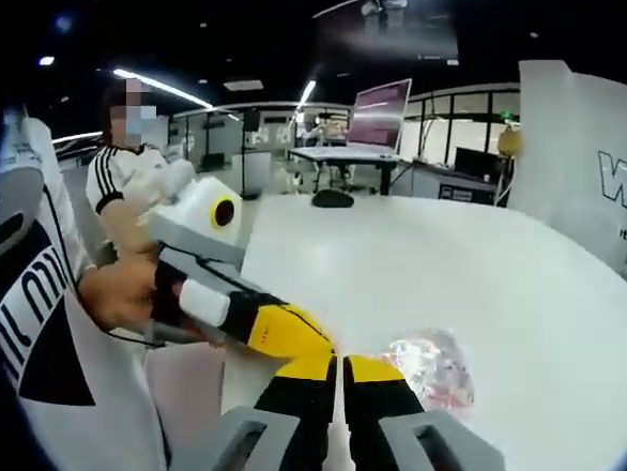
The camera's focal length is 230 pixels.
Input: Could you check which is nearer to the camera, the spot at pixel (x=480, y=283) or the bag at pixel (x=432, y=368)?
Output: the bag at pixel (x=432, y=368)
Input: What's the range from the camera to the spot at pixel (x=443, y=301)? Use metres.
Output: about 0.216 m
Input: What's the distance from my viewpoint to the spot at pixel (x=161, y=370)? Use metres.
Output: about 0.251 m
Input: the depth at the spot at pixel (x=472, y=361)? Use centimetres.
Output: about 13.5 cm
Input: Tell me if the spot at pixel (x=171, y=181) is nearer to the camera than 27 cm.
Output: yes
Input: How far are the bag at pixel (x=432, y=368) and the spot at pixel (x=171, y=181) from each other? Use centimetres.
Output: about 26.5 cm
